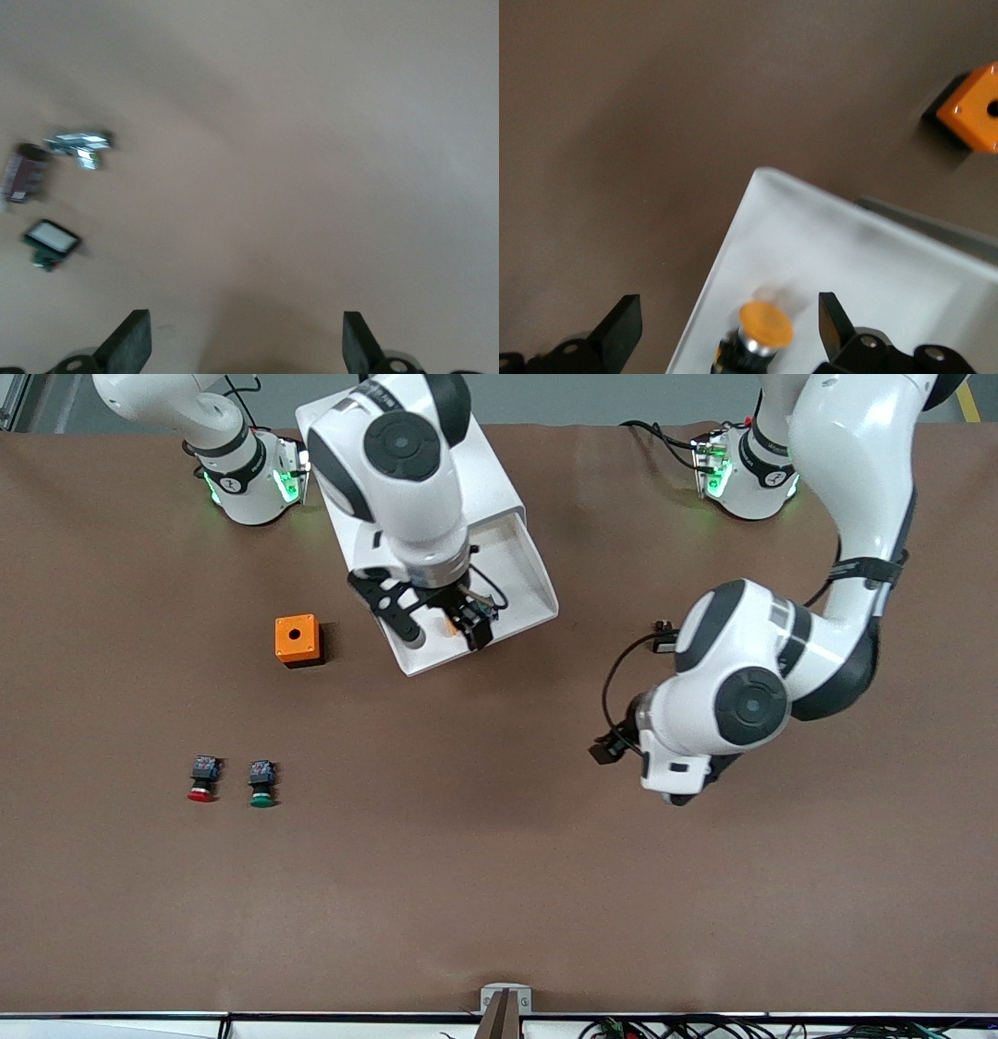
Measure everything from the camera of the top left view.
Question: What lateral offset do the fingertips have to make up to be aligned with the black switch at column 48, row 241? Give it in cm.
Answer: 23.8 centimeters left

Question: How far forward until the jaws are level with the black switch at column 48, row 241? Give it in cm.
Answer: ~20.5 centimeters

